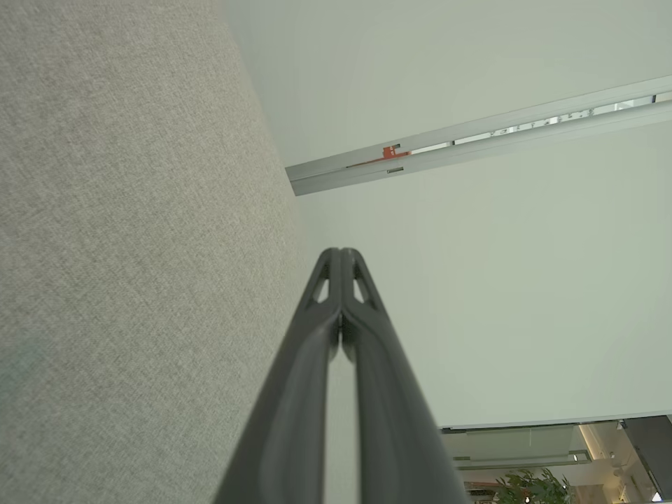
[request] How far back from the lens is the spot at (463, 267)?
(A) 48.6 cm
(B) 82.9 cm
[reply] (B)
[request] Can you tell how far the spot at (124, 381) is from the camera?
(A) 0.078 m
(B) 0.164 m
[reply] (B)
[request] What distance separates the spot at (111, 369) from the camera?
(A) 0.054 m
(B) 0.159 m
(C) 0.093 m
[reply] (B)
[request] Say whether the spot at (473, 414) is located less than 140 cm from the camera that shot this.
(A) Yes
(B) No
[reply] (A)
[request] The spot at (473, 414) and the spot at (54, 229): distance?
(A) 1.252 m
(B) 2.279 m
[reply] (A)
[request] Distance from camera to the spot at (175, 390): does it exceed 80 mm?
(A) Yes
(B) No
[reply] (A)
